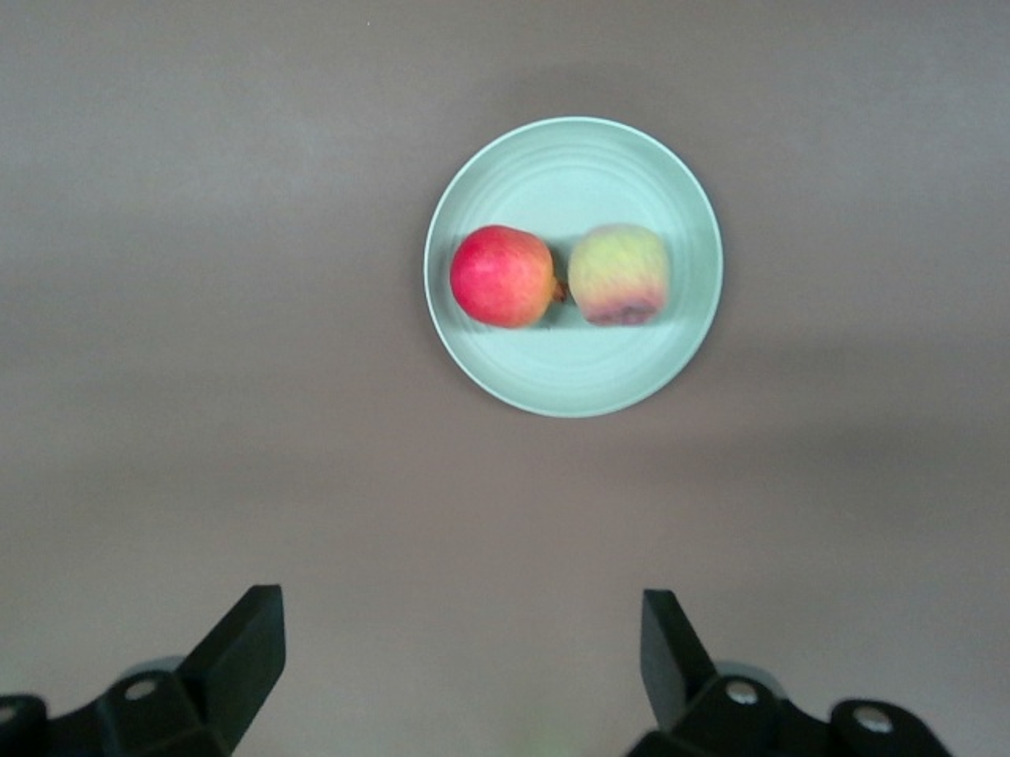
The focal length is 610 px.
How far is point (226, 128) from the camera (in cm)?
48.3
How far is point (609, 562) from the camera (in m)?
0.538
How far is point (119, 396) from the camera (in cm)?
54.3
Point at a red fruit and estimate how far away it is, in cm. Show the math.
Position in the image: (502, 283)
Opposite edges: (453, 295), (551, 259)
Size in pixels = √((551 − 453)² + (295 − 259)²) = 104 px
Physical size ≈ 7.3 cm
Depth = focal length × physical size / size in pixels = 610 × 7.3 / 104 = 42.8 cm
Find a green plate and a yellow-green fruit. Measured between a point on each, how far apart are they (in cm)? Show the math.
Green plate: at (559, 177), depth ≈ 47.0 cm
Yellow-green fruit: at (619, 264), depth ≈ 40.2 cm
Gap across the image ≈ 8.7 cm
Depth gap = 47.0 − 40.2 = 6.8 cm
Distance = √(gap across the image² + depth gap²) = √(8.7² + 6.8²) = 11.0 cm
